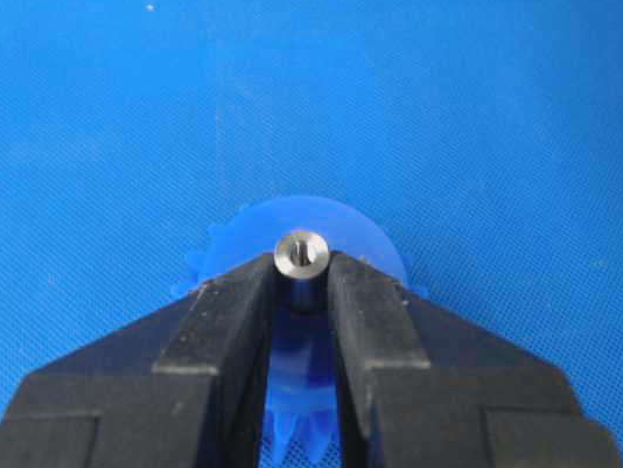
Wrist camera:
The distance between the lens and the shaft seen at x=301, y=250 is 15.7 centimetres.
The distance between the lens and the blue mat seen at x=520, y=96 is 23.0 centimetres.
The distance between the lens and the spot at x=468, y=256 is 20.7 centimetres.
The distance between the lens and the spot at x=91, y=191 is 21.3 centimetres.
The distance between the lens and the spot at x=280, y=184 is 21.5 centimetres.
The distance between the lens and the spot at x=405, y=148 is 22.1 centimetres.
